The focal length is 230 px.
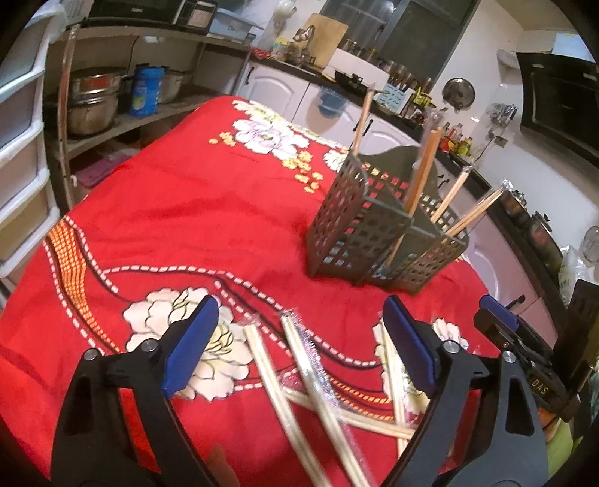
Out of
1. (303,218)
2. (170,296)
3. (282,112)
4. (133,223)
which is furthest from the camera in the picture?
(282,112)

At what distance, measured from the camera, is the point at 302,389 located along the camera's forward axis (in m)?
0.15

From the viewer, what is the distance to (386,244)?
0.734 feet

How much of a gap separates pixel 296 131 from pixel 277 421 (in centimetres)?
54.6

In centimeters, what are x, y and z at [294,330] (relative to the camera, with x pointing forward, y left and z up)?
(18.3, 0.4, -7.6)

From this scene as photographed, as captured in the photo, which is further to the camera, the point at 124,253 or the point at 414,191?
the point at 414,191

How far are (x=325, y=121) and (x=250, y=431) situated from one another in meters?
1.47

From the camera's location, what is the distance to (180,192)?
239 millimetres

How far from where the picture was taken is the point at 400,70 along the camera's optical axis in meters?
1.39

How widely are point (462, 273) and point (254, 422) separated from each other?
0.48 metres

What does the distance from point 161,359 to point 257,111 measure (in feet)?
1.88

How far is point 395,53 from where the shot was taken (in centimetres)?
135.4

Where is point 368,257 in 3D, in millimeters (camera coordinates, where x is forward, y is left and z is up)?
(236, -73, -19)

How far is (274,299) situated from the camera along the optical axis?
203 mm

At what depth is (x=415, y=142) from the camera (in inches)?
49.46

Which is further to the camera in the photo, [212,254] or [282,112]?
[282,112]

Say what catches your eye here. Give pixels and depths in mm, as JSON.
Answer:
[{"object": "wrapped chopsticks", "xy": [307, 378], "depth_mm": 156}, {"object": "red cloth", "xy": [180, 210], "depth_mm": 223}]

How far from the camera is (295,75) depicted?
3.741 ft
